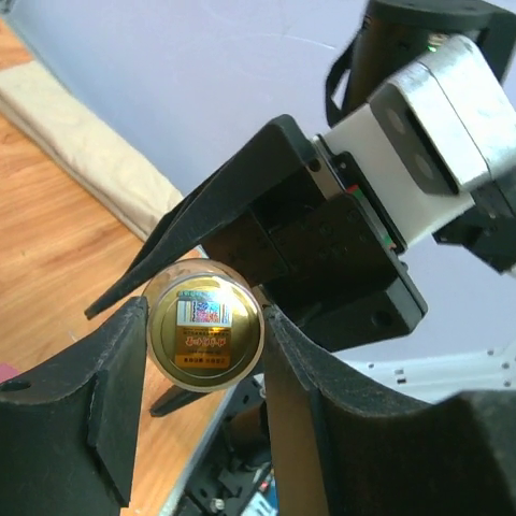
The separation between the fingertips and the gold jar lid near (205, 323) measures 1.2 centimetres.
